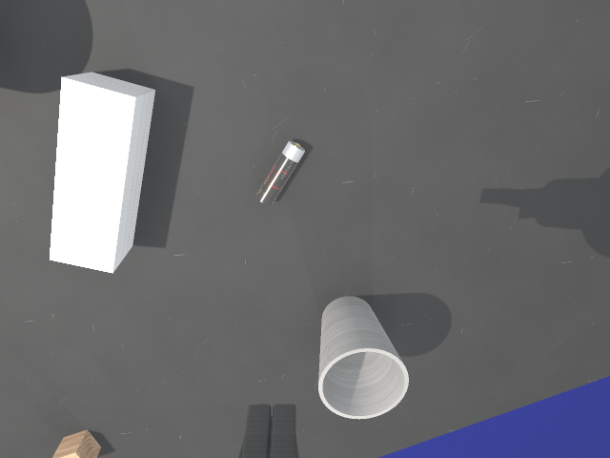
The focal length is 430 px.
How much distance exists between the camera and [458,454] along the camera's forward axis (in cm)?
162.8

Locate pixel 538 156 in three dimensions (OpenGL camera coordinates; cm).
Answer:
(18.4, 5.8, -34.3)

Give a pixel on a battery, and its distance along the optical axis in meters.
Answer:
(280, 173), 0.323 meters

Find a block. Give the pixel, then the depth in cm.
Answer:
(98, 169), 28.2 cm

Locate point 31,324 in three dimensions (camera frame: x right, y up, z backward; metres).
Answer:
(-0.239, -0.084, -0.380)

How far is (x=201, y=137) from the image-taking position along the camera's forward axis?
324mm

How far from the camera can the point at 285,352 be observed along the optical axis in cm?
40.6

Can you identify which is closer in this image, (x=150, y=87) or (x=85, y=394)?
(x=150, y=87)

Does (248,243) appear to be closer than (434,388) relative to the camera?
Yes

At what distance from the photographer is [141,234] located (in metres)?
0.35

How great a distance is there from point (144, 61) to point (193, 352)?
250 mm

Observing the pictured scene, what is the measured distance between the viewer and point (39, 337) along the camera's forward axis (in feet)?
1.26

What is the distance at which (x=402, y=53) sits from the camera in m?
0.31

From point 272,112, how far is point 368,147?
0.255 ft

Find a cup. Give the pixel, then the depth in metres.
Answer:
(359, 372), 0.365 metres

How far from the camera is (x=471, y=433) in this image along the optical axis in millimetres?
1588

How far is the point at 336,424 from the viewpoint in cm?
44.6

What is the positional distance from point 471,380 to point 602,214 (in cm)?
19.5

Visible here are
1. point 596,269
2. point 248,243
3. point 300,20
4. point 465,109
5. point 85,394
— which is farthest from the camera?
point 85,394

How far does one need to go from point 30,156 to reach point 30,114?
3.1 cm
